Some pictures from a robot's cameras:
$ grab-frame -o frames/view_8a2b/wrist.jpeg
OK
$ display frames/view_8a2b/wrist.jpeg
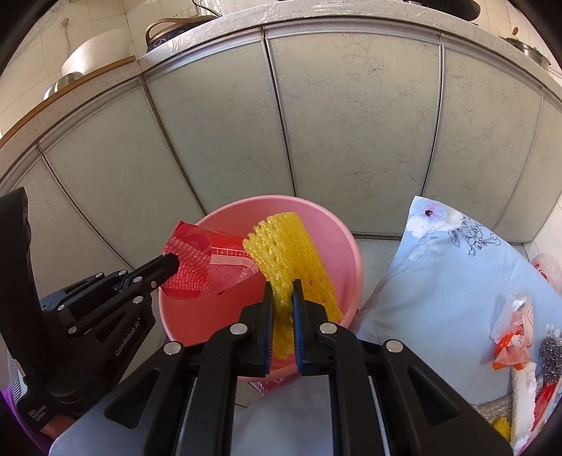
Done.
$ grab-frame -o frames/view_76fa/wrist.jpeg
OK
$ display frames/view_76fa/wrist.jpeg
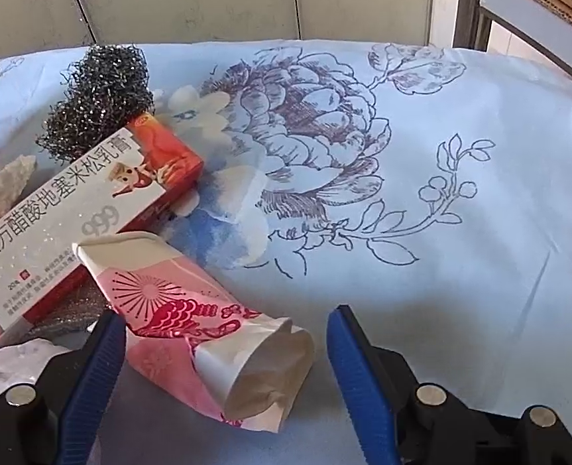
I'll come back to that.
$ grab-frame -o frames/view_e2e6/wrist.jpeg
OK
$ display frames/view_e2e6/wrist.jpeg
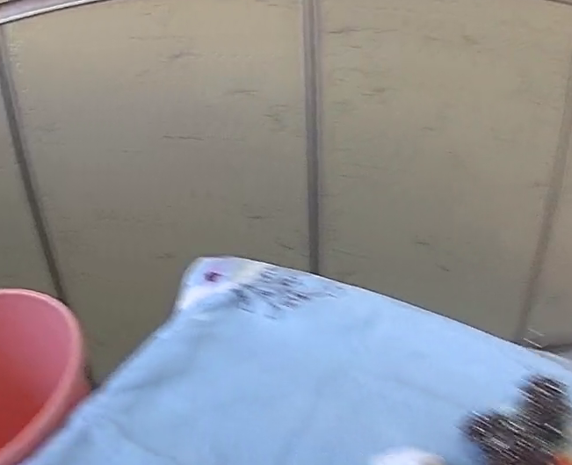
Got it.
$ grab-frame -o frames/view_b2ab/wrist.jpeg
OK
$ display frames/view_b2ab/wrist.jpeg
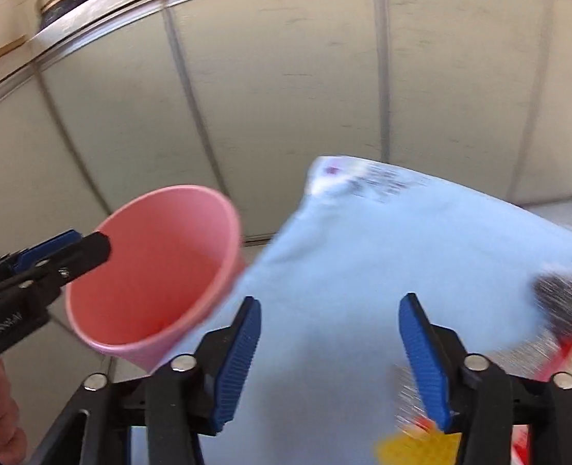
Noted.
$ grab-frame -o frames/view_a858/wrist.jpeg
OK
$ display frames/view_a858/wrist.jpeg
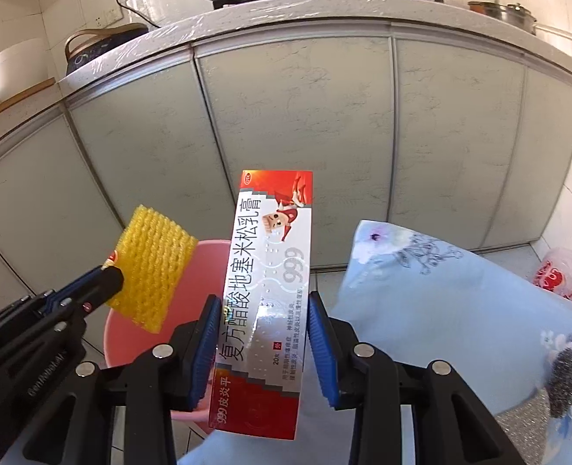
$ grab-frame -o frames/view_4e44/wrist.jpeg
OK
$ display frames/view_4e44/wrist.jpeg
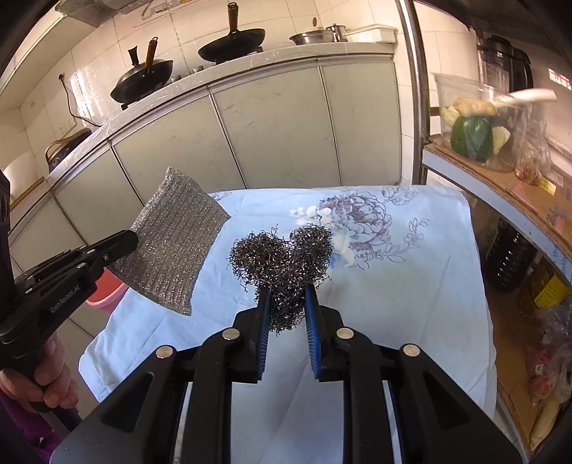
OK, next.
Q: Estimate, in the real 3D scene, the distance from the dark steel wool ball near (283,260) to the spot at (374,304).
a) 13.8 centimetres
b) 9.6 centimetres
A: a) 13.8 centimetres
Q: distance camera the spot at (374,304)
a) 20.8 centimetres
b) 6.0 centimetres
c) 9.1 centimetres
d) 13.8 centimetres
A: a) 20.8 centimetres
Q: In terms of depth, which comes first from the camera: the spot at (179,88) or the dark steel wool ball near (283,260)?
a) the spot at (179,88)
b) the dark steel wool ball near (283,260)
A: b) the dark steel wool ball near (283,260)
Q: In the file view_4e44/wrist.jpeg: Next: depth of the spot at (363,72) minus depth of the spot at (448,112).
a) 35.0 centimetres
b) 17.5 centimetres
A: a) 35.0 centimetres
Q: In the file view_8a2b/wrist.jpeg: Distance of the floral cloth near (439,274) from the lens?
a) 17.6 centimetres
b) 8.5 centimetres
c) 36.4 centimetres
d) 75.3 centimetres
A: a) 17.6 centimetres
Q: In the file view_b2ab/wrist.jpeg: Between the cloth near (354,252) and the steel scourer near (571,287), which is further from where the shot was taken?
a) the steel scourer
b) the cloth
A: b) the cloth
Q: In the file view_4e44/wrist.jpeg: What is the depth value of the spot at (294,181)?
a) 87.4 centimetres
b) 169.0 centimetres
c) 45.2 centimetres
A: a) 87.4 centimetres
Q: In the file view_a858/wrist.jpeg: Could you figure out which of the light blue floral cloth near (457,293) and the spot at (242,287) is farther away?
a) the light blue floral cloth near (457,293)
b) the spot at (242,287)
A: a) the light blue floral cloth near (457,293)
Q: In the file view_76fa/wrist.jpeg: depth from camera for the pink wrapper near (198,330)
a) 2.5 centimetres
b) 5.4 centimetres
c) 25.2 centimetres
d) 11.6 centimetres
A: d) 11.6 centimetres
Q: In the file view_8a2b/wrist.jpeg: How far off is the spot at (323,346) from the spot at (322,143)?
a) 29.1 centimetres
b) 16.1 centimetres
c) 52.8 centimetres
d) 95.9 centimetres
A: c) 52.8 centimetres
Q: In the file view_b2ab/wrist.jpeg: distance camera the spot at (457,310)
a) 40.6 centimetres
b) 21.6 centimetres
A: b) 21.6 centimetres
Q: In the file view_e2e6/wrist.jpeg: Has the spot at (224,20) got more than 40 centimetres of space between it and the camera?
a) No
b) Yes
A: b) Yes
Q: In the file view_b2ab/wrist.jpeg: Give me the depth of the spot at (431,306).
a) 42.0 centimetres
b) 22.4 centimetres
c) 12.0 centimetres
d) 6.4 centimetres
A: b) 22.4 centimetres
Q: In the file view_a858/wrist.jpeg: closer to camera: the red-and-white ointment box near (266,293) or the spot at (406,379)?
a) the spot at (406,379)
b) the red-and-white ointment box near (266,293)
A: a) the spot at (406,379)
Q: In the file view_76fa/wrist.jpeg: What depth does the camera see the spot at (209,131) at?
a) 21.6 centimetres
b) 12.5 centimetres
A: a) 21.6 centimetres
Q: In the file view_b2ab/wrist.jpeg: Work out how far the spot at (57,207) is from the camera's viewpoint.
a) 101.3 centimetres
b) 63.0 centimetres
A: b) 63.0 centimetres
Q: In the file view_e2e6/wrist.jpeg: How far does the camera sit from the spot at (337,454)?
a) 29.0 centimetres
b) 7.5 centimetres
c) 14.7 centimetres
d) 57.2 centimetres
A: a) 29.0 centimetres
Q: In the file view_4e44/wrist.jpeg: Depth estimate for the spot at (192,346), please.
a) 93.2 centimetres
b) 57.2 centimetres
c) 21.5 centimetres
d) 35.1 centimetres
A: c) 21.5 centimetres
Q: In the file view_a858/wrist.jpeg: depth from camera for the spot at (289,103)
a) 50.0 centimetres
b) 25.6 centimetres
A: a) 50.0 centimetres
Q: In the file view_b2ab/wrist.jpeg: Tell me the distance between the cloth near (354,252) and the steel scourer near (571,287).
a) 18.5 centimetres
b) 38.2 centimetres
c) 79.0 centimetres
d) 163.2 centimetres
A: a) 18.5 centimetres
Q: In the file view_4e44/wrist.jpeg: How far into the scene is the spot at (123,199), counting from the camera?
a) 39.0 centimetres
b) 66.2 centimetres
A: b) 66.2 centimetres
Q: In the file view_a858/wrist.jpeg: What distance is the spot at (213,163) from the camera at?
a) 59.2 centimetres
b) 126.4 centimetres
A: a) 59.2 centimetres
